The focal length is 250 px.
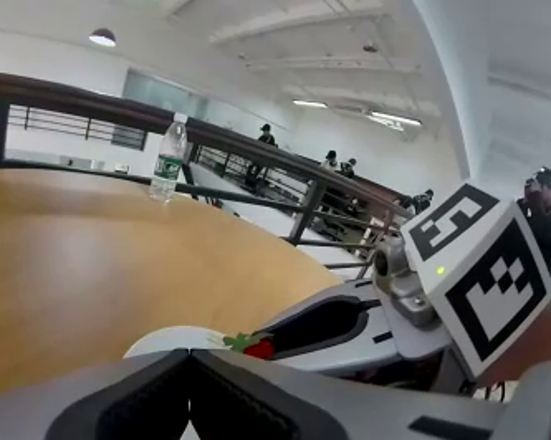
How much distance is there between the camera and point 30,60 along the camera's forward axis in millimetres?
3327

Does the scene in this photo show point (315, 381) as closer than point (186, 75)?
Yes

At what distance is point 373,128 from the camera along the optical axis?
7.35 m

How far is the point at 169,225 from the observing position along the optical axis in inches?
18.87

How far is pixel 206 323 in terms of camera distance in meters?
0.27

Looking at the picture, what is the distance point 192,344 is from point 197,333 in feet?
0.06

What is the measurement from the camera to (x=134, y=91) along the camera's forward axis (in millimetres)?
5514

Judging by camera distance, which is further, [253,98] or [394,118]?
[253,98]

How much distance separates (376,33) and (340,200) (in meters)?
3.02

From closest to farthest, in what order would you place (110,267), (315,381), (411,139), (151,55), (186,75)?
(315,381)
(110,267)
(151,55)
(186,75)
(411,139)

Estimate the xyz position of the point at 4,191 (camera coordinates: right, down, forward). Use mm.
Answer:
(-496, -63, 286)

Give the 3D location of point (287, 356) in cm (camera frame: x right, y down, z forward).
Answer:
(1.2, 9.1, 16.0)

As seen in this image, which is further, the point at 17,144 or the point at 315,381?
the point at 17,144

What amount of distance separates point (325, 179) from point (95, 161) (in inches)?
233.13

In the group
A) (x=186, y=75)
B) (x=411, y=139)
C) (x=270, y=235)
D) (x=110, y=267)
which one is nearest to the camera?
(x=110, y=267)

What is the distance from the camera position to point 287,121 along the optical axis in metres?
8.12

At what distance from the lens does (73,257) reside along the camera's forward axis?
24.9 centimetres

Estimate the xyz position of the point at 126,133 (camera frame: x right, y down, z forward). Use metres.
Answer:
(-3.749, -2.378, 5.541)

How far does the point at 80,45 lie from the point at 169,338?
7.16m

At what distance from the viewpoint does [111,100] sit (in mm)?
539

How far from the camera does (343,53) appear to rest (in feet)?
16.79

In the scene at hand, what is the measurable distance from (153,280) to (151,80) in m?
7.25

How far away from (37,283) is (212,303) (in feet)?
0.72
